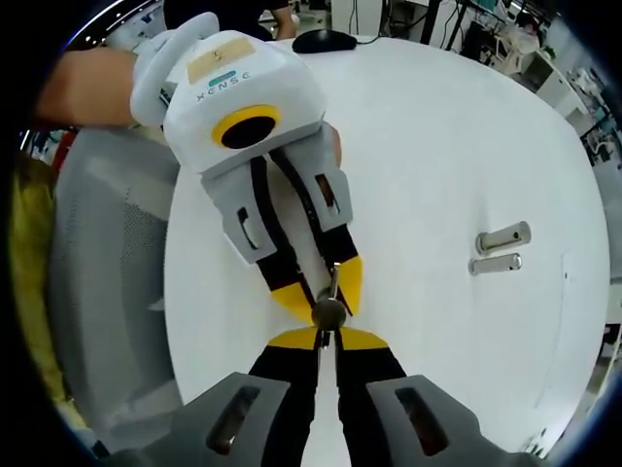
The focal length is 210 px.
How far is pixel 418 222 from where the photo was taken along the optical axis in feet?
0.587

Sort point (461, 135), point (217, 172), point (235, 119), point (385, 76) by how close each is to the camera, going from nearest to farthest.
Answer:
point (235, 119), point (217, 172), point (461, 135), point (385, 76)

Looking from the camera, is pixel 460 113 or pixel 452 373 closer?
pixel 452 373

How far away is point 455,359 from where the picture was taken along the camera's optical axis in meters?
0.149

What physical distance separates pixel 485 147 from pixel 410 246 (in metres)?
0.191

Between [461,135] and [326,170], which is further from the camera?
[461,135]

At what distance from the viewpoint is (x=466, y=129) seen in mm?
197

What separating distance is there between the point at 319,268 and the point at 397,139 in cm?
16.0

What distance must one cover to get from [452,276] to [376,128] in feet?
0.573

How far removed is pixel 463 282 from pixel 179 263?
298 millimetres

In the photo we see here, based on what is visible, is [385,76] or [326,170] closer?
[326,170]

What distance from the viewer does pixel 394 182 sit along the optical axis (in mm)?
188

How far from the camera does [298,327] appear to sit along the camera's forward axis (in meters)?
0.168

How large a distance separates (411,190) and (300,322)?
162 millimetres

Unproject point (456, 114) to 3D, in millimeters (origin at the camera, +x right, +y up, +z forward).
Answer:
(188, 171, 203)

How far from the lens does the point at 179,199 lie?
0.664 feet

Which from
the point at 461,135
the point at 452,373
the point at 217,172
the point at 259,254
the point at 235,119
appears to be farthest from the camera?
the point at 461,135

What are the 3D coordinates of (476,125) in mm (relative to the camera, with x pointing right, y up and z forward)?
(222, 161, 198)

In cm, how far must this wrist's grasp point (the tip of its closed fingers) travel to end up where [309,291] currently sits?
3.0

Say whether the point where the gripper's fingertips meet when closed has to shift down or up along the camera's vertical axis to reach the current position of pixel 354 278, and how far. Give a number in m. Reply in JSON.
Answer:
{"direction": "up", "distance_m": 0.034}

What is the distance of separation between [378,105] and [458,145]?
11.0 cm

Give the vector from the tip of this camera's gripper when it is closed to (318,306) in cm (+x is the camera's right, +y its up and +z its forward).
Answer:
(-0.6, 2.2, -1.4)

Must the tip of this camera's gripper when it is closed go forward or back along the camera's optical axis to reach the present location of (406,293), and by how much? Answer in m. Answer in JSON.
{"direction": "forward", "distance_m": 0.042}

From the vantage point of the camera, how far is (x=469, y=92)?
0.212 meters

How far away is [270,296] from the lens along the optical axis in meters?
0.175

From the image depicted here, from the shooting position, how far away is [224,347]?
16.7cm

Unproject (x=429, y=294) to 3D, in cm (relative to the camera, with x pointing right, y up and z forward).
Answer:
(9.8, -5.2, 16.5)
